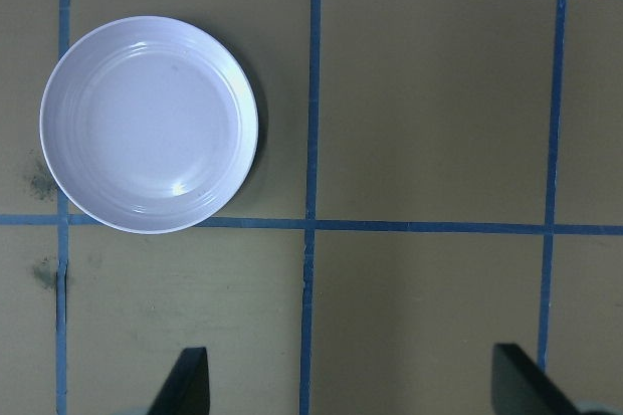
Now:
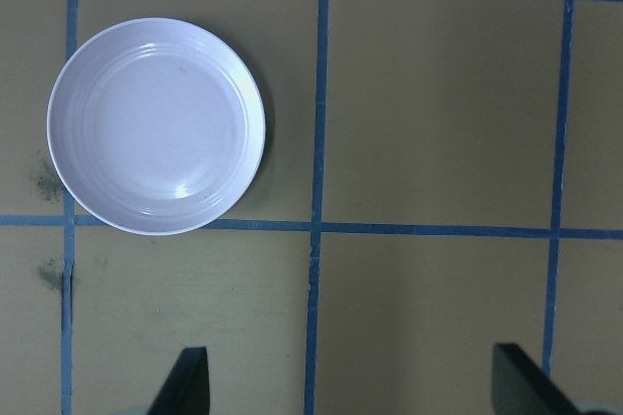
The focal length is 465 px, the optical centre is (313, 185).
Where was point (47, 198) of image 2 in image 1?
[41, 197]
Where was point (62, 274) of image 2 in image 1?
[57, 273]
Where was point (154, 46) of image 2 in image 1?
[146, 45]
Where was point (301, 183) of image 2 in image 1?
[295, 181]
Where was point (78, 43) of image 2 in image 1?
[71, 42]
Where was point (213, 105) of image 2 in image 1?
[206, 103]
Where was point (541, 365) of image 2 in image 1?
[537, 362]
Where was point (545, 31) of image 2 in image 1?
[537, 27]
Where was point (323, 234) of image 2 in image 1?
[317, 232]
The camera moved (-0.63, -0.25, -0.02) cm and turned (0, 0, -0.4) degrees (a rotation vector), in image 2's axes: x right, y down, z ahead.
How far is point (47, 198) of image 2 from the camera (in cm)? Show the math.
In image 1: (41, 197)
Lens distortion: small
Corrected for the turn = (41, 197) rotated by (0, 0, 0.4) degrees = (41, 195)
Parallax in x = 41 - 47 = -6 px, too small to triangulate
Depth by eye ~ 45.2 cm
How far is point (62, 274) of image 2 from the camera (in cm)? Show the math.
In image 1: (57, 273)
Lens distortion: small
Corrected for the turn = (57, 273) rotated by (0, 0, 0.4) degrees = (56, 271)
Parallax in x = 56 - 62 = -6 px, too small to triangulate
Depth by eye ~ 45.5 cm
